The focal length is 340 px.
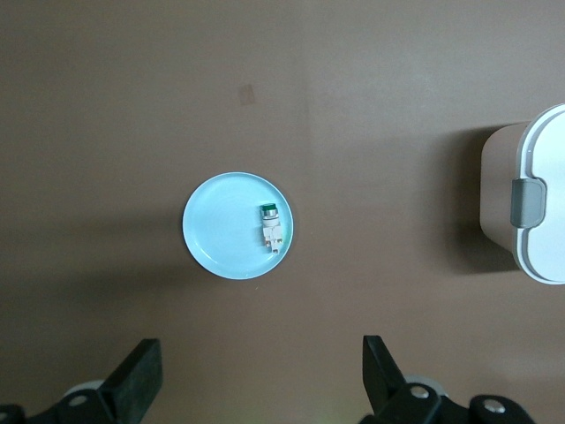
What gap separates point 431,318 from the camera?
2.069 feet

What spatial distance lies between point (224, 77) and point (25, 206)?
0.401m

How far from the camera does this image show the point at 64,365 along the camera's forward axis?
63.4cm

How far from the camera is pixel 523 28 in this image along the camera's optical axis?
0.535m

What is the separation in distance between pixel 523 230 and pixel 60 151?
2.314 feet

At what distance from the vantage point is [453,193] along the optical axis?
0.585m

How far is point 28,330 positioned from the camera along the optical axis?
61.9 cm

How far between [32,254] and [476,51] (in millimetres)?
817

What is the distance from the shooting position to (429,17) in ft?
1.735

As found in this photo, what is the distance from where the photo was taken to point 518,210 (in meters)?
0.444

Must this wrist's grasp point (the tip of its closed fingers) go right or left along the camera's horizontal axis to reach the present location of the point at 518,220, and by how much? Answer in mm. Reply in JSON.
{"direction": "right", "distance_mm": 317}

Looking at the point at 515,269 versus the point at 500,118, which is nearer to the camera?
the point at 500,118

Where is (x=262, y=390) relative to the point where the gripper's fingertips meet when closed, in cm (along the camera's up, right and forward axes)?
(-27.4, -3.3, 49.0)

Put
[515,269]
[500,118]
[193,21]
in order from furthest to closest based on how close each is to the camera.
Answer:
[515,269], [500,118], [193,21]

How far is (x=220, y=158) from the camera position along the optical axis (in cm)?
56.6

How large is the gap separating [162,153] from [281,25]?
0.276 m

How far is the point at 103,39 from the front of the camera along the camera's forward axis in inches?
20.70

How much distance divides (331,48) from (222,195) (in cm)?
29.4

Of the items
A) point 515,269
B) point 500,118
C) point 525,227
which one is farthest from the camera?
point 515,269

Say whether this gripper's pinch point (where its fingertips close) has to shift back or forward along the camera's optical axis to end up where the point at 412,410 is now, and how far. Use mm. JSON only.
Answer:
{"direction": "back", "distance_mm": 69}

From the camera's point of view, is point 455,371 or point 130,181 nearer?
point 130,181

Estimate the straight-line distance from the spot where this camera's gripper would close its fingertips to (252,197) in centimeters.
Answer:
42.6

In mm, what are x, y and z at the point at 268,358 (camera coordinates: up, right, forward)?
(-267, -31, 640)

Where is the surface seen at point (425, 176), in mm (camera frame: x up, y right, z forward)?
(67, 238, 578)

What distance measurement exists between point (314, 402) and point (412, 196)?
43.4 centimetres

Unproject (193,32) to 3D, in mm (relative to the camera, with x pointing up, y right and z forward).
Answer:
(284, -142, 527)
